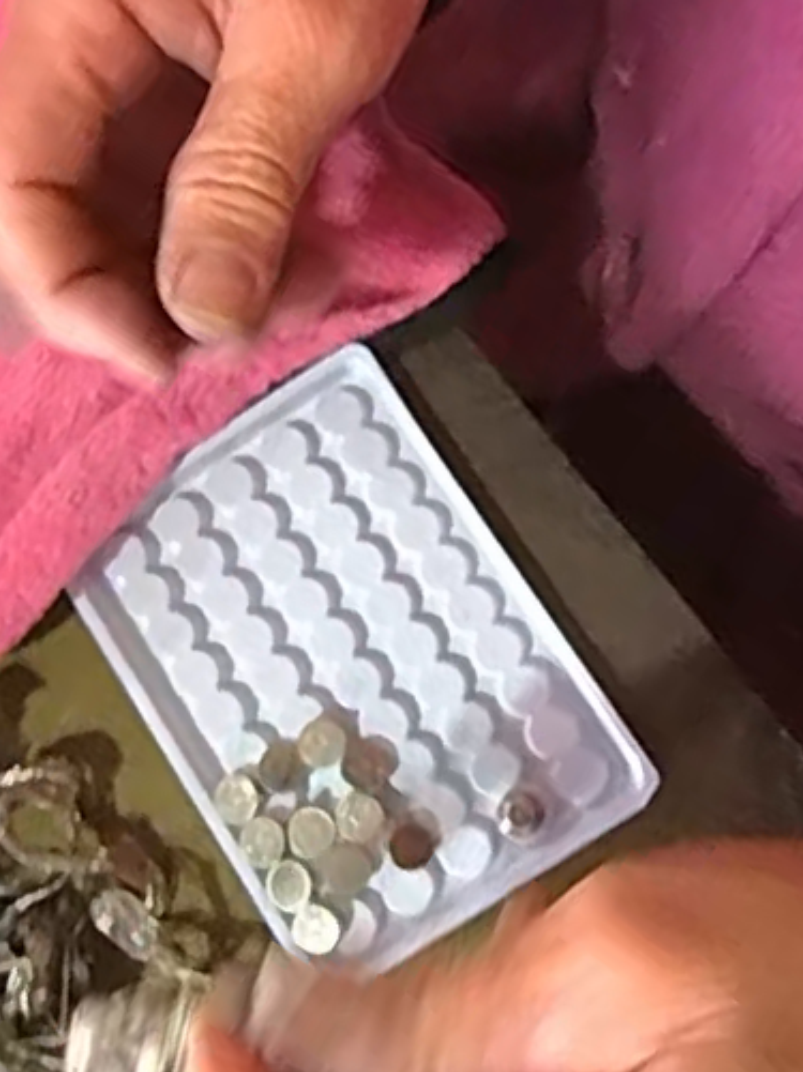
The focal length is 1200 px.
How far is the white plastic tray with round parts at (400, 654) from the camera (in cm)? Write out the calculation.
Endpoints: (193, 450), (496, 905)
True size ≈ 13.2 cm
Apparent size = √((496 - 193)² + (905 - 450)²) = 547 px
Distance from the camera = focal length × true size / apparent size = 1200 × 13.2 / 547 = 29.0 cm
